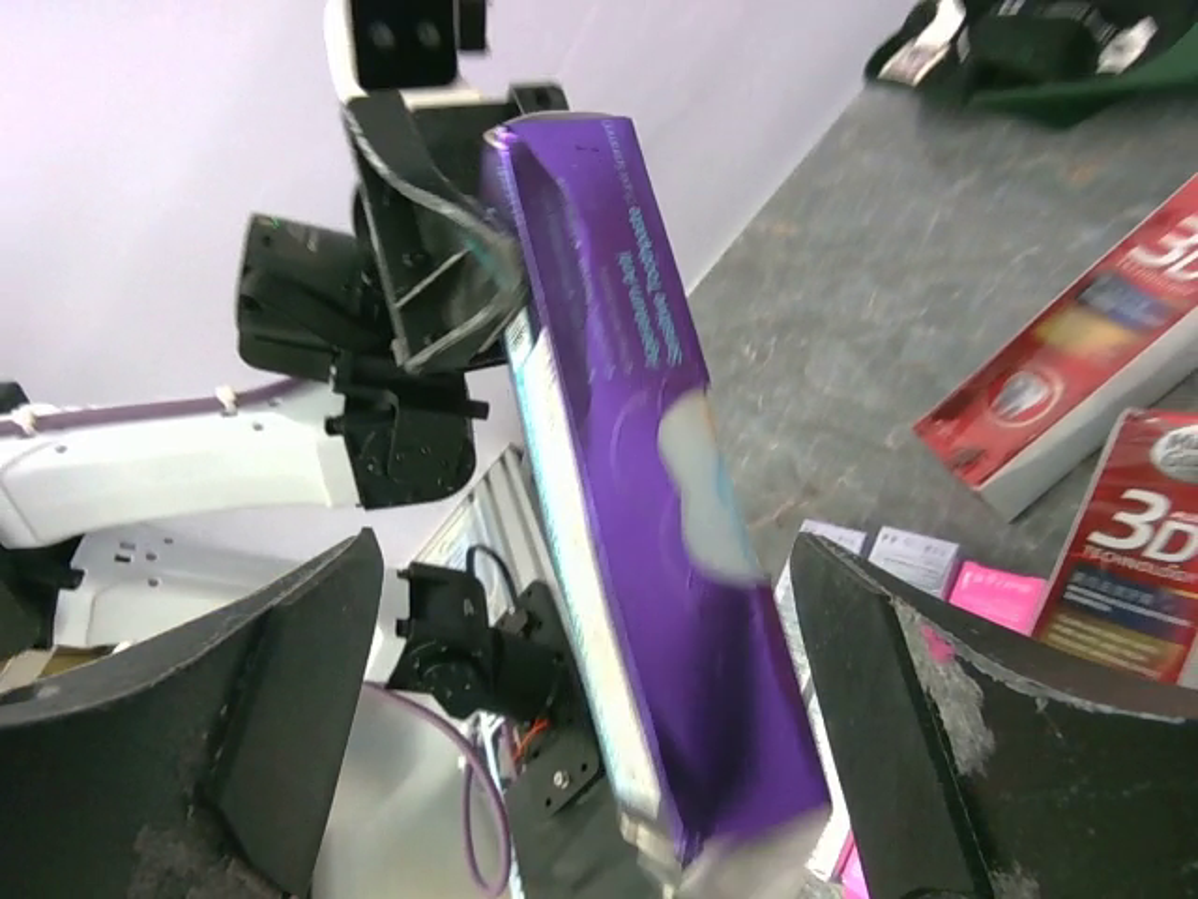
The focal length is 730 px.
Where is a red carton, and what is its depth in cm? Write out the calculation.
Position in the image: (1109, 347)
Edges: (1054, 302), (1143, 403)
Apparent size = √((1143 - 1054)² + (403 - 302)²) = 135 px
Real size ≈ 6.5 cm
Distance = focal length · real size / apparent size = 730 · 6.5 / 135 = 35.1 cm
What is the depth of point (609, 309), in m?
0.19
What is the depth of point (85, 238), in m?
0.60
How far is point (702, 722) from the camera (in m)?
0.16
